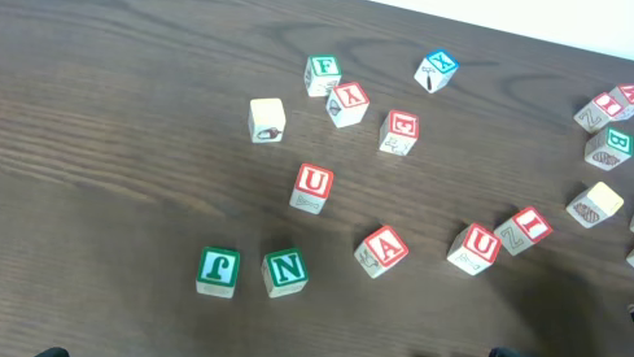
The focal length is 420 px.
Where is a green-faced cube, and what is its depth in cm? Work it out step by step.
Position in the image: (217, 274)
Edge pixels: (213, 295), (222, 250)
Size in pixels = √((222 − 213)² + (295 − 250)²) = 46 px
Real size ≈ 3.8 cm
Depth = focal length × real size ÷ size in pixels = 420 × 3.8 ÷ 46 = 34.7 cm
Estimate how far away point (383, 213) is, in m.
0.41
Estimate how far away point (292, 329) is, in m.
0.35
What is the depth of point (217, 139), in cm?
41.9
